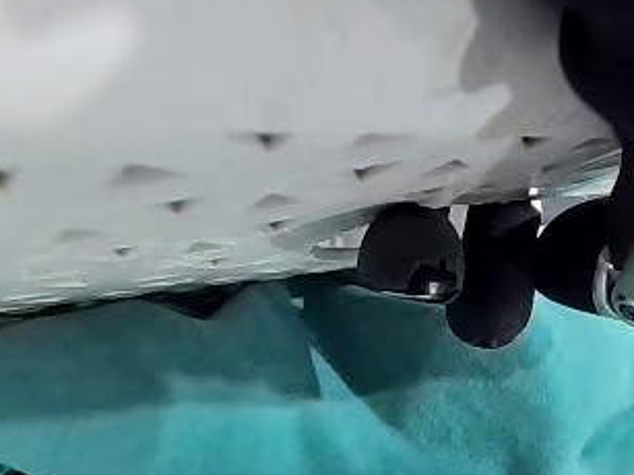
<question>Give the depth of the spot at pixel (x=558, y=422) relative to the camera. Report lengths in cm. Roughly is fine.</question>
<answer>13</answer>
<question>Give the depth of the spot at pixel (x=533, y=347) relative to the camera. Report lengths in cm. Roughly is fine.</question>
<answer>13</answer>
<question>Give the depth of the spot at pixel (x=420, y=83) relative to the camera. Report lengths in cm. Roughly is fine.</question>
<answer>6</answer>
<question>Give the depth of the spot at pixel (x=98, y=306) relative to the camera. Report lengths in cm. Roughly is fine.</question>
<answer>13</answer>
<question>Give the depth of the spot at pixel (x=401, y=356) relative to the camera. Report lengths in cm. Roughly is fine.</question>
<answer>13</answer>
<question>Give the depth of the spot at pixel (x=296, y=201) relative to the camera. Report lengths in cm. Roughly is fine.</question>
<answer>9</answer>
